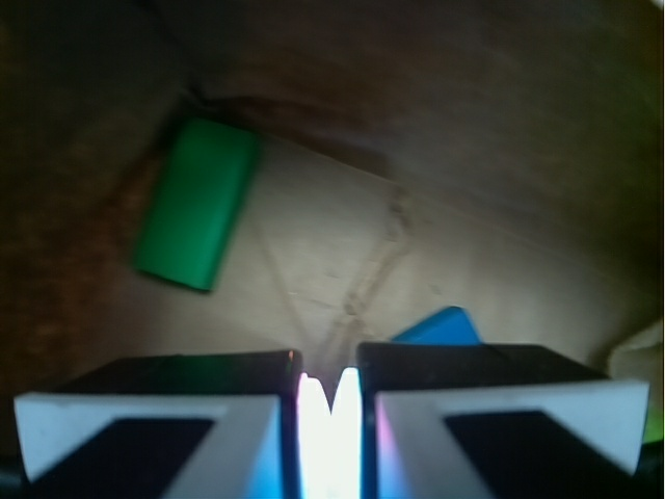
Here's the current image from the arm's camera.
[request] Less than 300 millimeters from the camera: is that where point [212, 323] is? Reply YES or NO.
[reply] YES
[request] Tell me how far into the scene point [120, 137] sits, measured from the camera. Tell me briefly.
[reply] Maybe 109 millimeters.
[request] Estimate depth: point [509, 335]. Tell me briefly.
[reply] About 131 millimeters.
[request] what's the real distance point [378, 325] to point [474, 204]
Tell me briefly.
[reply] 61 millimeters or so.
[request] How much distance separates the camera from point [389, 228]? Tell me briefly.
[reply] I'd estimate 133 millimeters.
